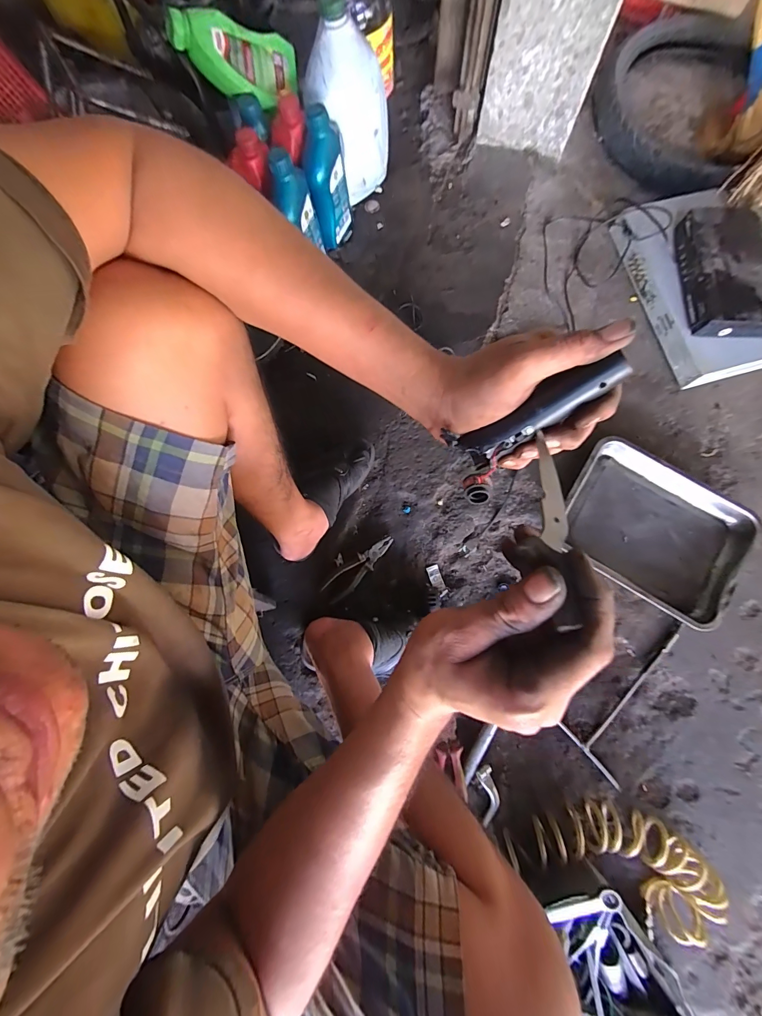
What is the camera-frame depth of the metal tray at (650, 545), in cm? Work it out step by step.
Opposite edges: (570, 490), (736, 583)
Actual size across the line of sight ≈ 38.4 cm
Size in the image = √((736 − 570)² + (583 − 490)²) = 190 px
Focal length ≈ 380 px
Distance from the camera = focal length × actual size ÷ size in the image = 380 × 38.4 ÷ 190 = 76.8 cm
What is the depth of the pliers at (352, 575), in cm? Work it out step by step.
Opposite edges: (390, 536), (327, 604)
Actual size across the line of sight ≈ 19.0 cm
Size in the image = √((390 − 327)² + (604 − 536)²) = 93 px
Distance from the camera = focal length × actual size ÷ size in the image = 380 × 19.0 ÷ 93 = 77.6 cm
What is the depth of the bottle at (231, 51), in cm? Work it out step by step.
Opposite edges: (165, 30), (298, 83)
Actual size across the line of sight ≈ 27.7 cm
Size in the image = √((298 − 165)² + (83 − 30)²) = 143 px
Distance from the camera = focal length × actual size ÷ size in the image = 380 × 27.7 ÷ 143 = 73.6 cm
